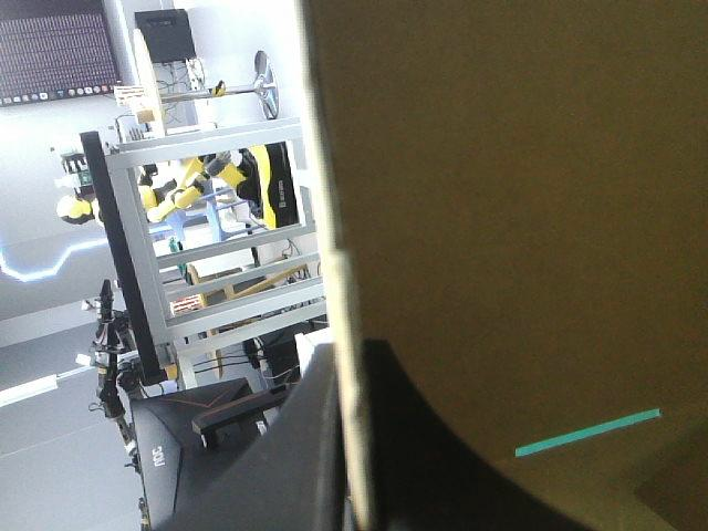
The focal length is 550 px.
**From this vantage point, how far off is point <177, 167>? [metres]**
3.40 m

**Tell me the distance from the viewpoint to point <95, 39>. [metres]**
4.45 m

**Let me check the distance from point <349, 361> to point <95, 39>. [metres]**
5.08 m

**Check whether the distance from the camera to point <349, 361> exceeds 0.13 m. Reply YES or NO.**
NO

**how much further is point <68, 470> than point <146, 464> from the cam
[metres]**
1.61 m

